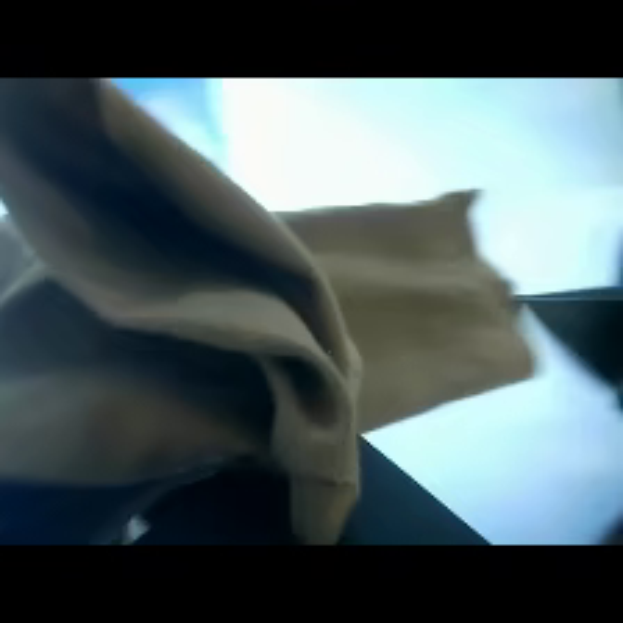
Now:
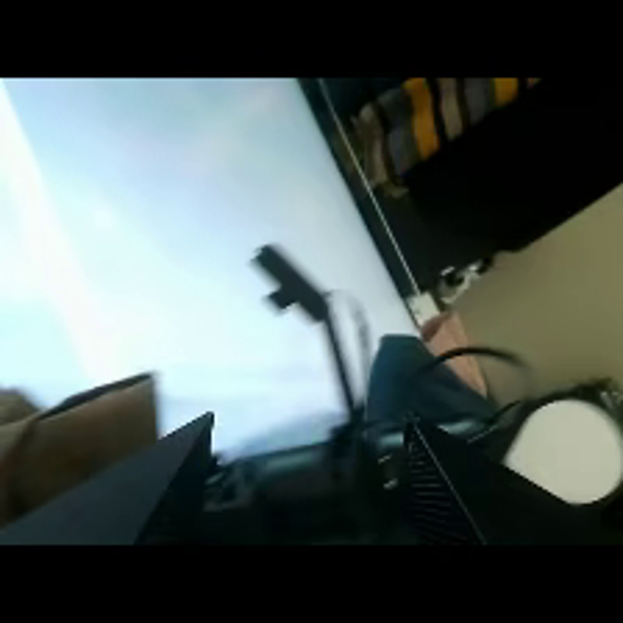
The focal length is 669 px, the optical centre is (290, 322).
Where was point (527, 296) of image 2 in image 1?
out of view
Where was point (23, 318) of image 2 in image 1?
[428, 140]
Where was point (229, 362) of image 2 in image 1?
[532, 199]
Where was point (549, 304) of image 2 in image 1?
out of view
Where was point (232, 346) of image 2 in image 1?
[535, 187]
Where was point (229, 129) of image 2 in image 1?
out of view
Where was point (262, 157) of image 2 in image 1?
out of view
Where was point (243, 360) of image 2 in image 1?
[540, 200]
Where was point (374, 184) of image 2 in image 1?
out of view
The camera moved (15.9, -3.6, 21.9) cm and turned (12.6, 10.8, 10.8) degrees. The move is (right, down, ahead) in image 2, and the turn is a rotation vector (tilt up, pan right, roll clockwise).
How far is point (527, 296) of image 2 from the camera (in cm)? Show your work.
Same point in image 1: out of view, so can't triangulate
Estimated depth ≈ 235.9 cm
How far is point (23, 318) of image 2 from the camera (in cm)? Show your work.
Same point in image 1: (428, 140)
Lens distortion: small
Corrected for the turn = (428, 140) rotated by (-12.6, -10.8, -10.8) degrees = (277, 283)
Parallax in x = 277 - 23 = 254 px
Pixels from centre = 277 - 290 = -13 px
Depth = (focal length · move right - pixels from centre · move ahead) / parallax = (669 · 15.9 - (-13) · 21.9) / 254 = (10637.1 - (-284.7)) / 254 = 10921.8 / 254 = 43.0 cm
